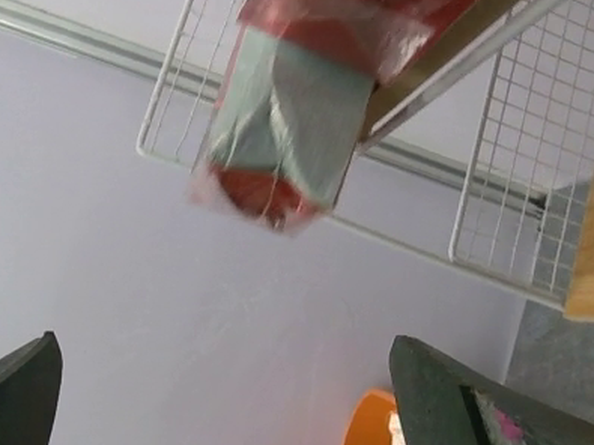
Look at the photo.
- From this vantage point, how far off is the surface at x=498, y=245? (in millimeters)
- ~858 mm
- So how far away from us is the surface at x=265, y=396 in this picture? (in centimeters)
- ~76.0 cm
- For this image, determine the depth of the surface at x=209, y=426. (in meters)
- ~0.738 m
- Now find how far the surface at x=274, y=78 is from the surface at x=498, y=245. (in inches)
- ~30.4 in
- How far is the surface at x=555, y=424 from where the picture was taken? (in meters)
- ~0.091 m
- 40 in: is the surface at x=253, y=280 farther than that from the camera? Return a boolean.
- false
